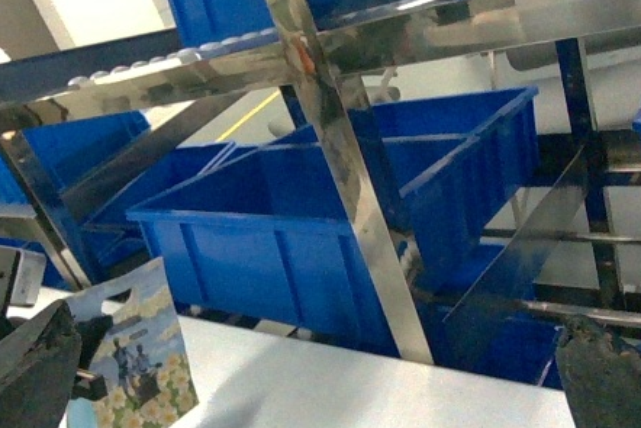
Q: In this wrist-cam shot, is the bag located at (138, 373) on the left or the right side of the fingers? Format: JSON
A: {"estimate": "left"}
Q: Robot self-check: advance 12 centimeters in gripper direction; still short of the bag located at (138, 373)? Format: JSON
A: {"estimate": true}
